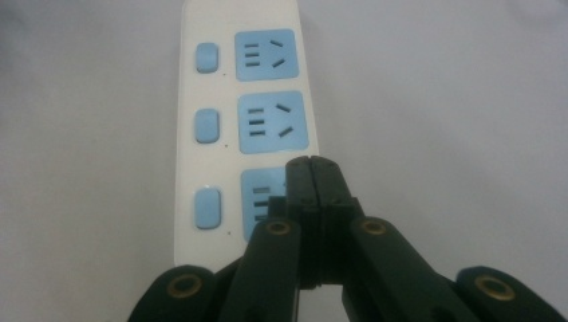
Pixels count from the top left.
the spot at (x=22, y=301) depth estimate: 15 centimetres
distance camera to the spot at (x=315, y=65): 20 centimetres
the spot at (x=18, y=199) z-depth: 16 centimetres
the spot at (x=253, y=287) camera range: 5 centimetres
